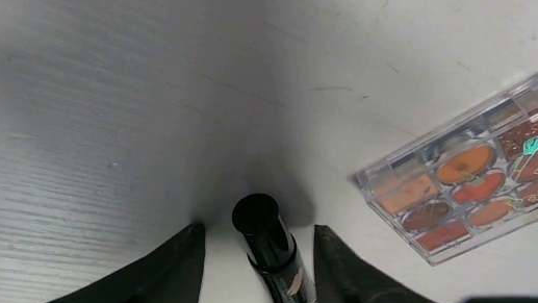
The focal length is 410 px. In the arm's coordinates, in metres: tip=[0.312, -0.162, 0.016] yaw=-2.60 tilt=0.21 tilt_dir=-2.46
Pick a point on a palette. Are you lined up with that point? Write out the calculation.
Palette: at (501, 169)
Going straight down, the gripper lands at: (257, 232)
Gap right in the image ~ 0.088 m
Gap up in the image ~ 0.020 m
Image right, in the arm's axes = (cos(yaw), sin(yaw)) = (cos(-2.60), sin(-2.60)) = (-0.857, -0.516)
Image up, in the arm's axes = (-sin(yaw), cos(yaw)) = (0.516, -0.857)
Move = gap right * image right + gap up * image up = 0.088 * (-0.857, -0.516) + 0.020 * (0.516, -0.857) = (-0.065, -0.063) m
Goal = tip + move = (0.312, -0.162) + (-0.065, -0.063) = (0.247, -0.225) m
Length of the move = sqrt((-0.065)**2 + (-0.063)**2) = 0.091 m
Lined up (within 0.02 m)? 0.091 >= 0.02, so no
